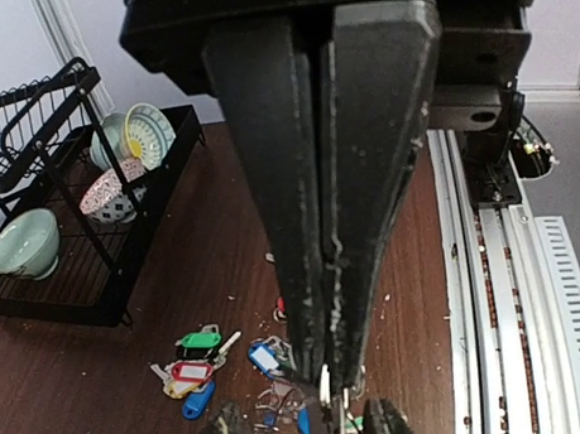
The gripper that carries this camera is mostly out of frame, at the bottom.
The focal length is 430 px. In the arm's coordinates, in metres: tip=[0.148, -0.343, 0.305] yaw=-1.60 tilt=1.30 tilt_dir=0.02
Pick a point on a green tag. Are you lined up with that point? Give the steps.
Green tag: pixel (197, 338)
Where the gripper would land, going straight down: (305, 416)
Gap right in the picture ≈ -0.177 m
Gap up in the picture ≈ 0.198 m
Picture right, in the arm's axes = (cos(yaw), sin(yaw)) = (cos(-1.60), sin(-1.60)) = (-0.029, -1.000)
Picture up, in the arm's axes = (-sin(yaw), cos(yaw)) = (1.000, -0.029)
Move = gap right × picture right + gap up × picture up = -0.177 × (-0.029, -1.000) + 0.198 × (1.000, -0.029) = (0.203, 0.171) m
Target = tip + move = (0.148, -0.343) + (0.203, 0.171) = (0.351, -0.172) m
Distance to move = √(0.203² + 0.171²) = 0.265 m
Lined up (within 0.02 m)? 0.265 ≥ 0.02, so no
